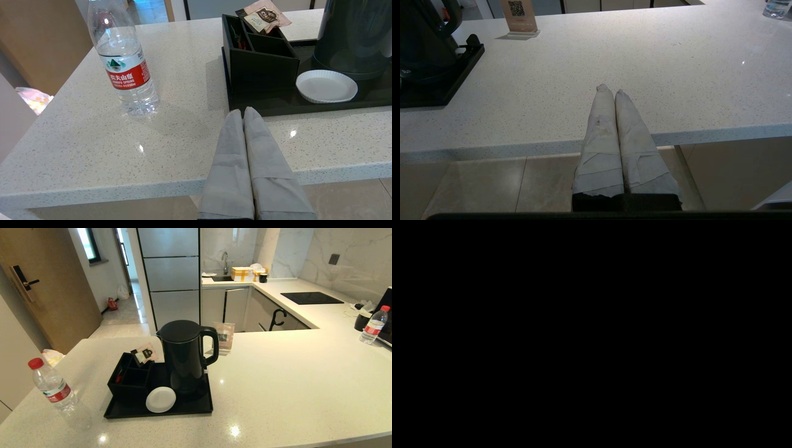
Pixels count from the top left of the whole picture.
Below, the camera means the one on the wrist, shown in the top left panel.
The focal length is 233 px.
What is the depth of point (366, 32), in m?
0.388
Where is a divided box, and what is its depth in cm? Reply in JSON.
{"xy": [260, 60], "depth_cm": 38.5}
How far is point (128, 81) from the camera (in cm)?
35.8
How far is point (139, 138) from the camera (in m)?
0.375
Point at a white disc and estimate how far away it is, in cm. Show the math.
Location: (326, 86)
Edge pixels: (296, 87), (357, 87)
Size in pixels = 357 - 296 = 61 px
Real size ≈ 10.4 cm
Depth = focal length × real size / size in pixels = 233 × 10.4 / 61 = 39.7 cm
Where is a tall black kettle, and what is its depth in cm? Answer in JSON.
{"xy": [362, 33], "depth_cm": 39.0}
